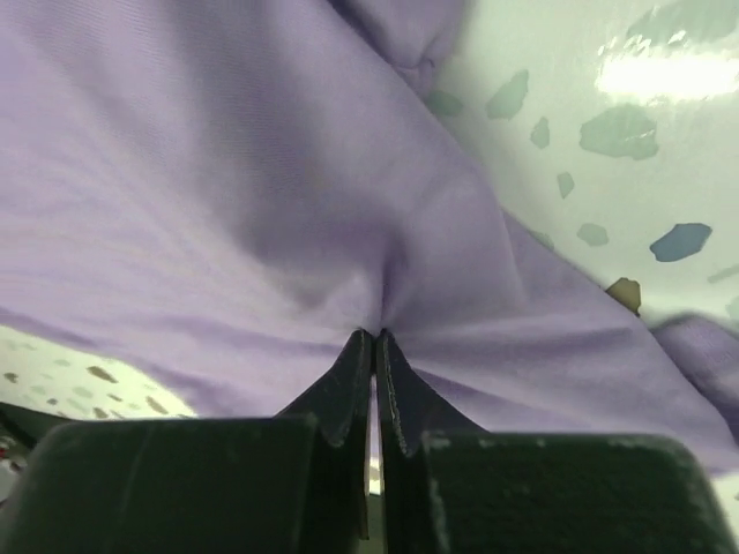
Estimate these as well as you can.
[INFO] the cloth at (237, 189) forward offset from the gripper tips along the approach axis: 1.3in
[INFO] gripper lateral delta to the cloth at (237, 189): left by 1.7in
